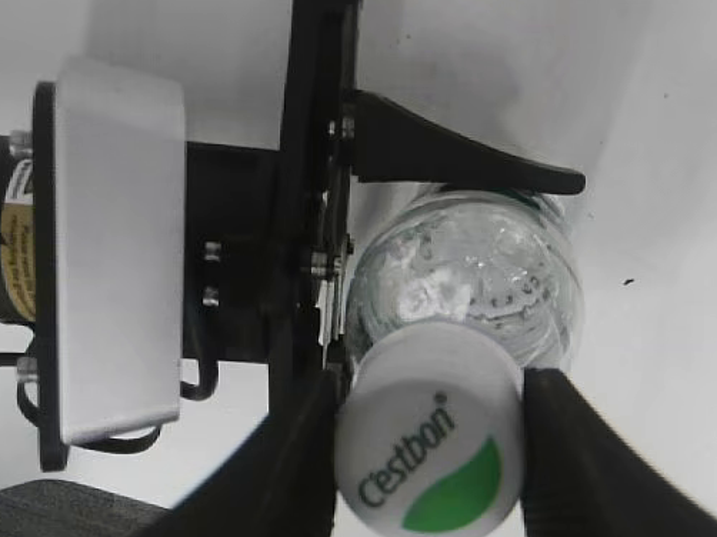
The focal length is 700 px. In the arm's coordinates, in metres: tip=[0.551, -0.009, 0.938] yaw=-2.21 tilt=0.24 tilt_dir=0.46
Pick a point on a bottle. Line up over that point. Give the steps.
Bottle: at (466, 297)
Spot straight below the gripper: (432, 421)
Offset right in the picture ≈ -0.001 m
Offset up in the picture ≈ 0.007 m
Picture right, in the arm's axes = (cos(yaw), sin(yaw)) = (cos(-2.21), sin(-2.21)) = (-0.597, -0.803)
Picture up, in the arm's axes = (-sin(yaw), cos(yaw)) = (0.803, -0.597)
Move = offset right × picture right + offset up × picture up = -0.001 × (-0.597, -0.803) + 0.007 × (0.803, -0.597) = (0.006, -0.003) m
New position = tip + move = (0.551, -0.009) + (0.006, -0.003) = (0.557, -0.012) m
Distance to move = √(0.006² + (-0.003)²) = 0.007 m
Lined up before moving (within 0.02 m)? 0.007 < 0.02, so yes
